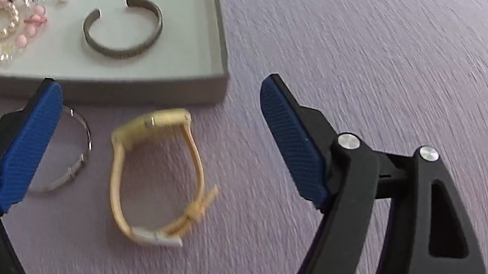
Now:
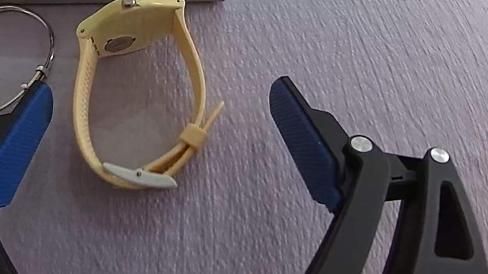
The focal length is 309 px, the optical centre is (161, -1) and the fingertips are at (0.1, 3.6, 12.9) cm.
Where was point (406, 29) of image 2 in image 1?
[382, 113]
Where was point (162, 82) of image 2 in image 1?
[174, 168]
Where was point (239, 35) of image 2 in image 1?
[234, 131]
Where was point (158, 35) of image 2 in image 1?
[171, 135]
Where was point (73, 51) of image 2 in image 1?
[105, 143]
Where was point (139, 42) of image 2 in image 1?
[156, 140]
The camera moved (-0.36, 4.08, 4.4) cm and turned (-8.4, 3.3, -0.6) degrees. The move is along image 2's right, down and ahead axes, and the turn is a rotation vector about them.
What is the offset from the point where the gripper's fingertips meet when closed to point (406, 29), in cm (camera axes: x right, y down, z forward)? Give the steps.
In image 1: (382, 113)
Lens distortion: noticeable, but triangulation still works here
With the camera's turn undone = (382, 113) rotated by (8.4, -3.3, 0.6) degrees = (347, 63)
Parallax in x = 347 - 406 = -59 px
Pixels from centre = 347 - 161 = 186 px
Depth = (focal length · move right - pixels from centre · move ahead) / parallax = (309 · (-0.36) - 186 · 4.4) / (-59) = (-111.24 - 818.4) / (-59) = -929.64 / (-59) = 15.8 cm
Right of the camera ≈ 16.4 cm
Down from the camera ≈ 2.0 cm
Offset = (right, down, depth) - fingertips = (16.4, 2.0, 15.8) - (0.1, 3.6, 12.9) = (16.3, -1.6, 2.9) cm
Would the fingertips close on that exact spot? no
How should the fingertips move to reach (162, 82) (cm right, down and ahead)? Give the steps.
In image 1: (174, 168)
Lens distortion: too large to triangulate
Estimated depth ≈ 13.8 cm
Right of the camera = (x - centre x) · depth / focal length = (162 - 161) · 13.8 / 309 = 0.0 cm
Down from the camera = (y - centre y) · depth / focal length = (82 - (-1)) · 13.8 / 309 = 3.7 cm
Offset = (right, down, depth) - fingertips = (0.0, 3.7, 13.8) - (0.1, 3.6, 12.9) = (-0.1, 0.1, 0.9) cm
Would the fingertips close on that exact spot? maybe
